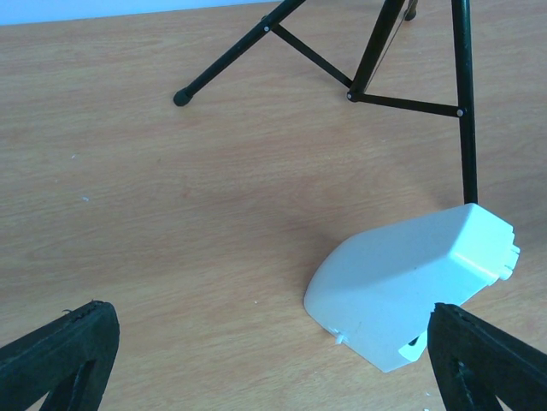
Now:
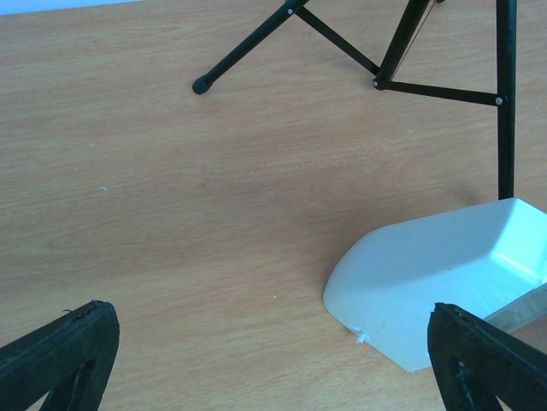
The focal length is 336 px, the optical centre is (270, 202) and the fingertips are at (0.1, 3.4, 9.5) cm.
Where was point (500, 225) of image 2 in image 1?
[458, 228]
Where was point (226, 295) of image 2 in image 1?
[209, 302]
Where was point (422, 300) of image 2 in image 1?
[395, 299]
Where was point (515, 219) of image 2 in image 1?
[472, 222]
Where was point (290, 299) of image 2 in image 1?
[270, 303]
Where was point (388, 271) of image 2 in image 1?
[361, 273]
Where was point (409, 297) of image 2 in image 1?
[383, 297]
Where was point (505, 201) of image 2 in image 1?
[464, 206]
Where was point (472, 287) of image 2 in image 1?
[435, 284]
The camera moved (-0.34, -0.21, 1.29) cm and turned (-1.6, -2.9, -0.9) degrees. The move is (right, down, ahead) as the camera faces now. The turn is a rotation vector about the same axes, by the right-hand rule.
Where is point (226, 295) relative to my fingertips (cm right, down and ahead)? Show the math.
In image 1: (209, 302)
Lens distortion: small
With the camera's turn undone = (209, 302) rotated by (1.6, 2.9, 0.9) degrees = (225, 290)
Shift in y = 290 - 295 = -5 px, too small to triangulate
Estimated depth ≈ 33.0 cm
Right of the camera = (x - centre x) * depth / focal length = (226 - 270) * 33.0 / 336 = -4.3 cm
Down from the camera = (y - centre y) * depth / focal length = (295 - 202) * 33.0 / 336 = 9.1 cm
Offset = (right, down, depth) - fingertips = (-4.3, 9.1, 33.0) - (0.1, 3.4, 9.5) = (-4.4, 5.7, 23.5) cm
Between the fingers? no
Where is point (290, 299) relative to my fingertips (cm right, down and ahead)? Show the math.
In image 1: (270, 303)
Lens distortion: small
With the camera's turn undone = (270, 303) rotated by (1.6, 2.9, 0.9) degrees = (285, 293)
Shift in y = 293 - 299 = -6 px, too small to triangulate
Estimated depth ≈ 33.1 cm
Right of the camera = (x - centre x) * depth / focal length = (290 - 270) * 33.1 / 336 = 2.0 cm
Down from the camera = (y - centre y) * depth / focal length = (299 - 202) * 33.1 / 336 = 9.6 cm
Offset = (right, down, depth) - fingertips = (2.0, 9.6, 33.1) - (0.1, 3.4, 9.5) = (1.9, 6.2, 23.6) cm
Between the fingers? no
